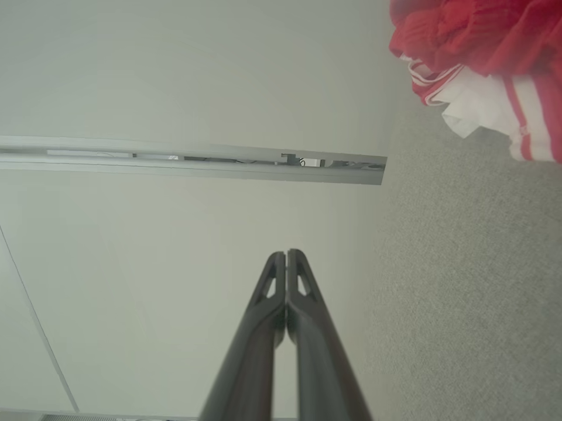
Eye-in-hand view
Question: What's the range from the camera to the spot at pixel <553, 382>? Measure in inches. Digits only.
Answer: 5.9

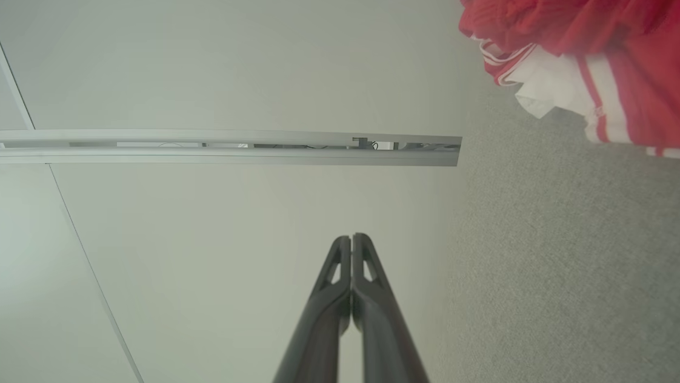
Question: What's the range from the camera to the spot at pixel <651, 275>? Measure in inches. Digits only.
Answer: 5.8

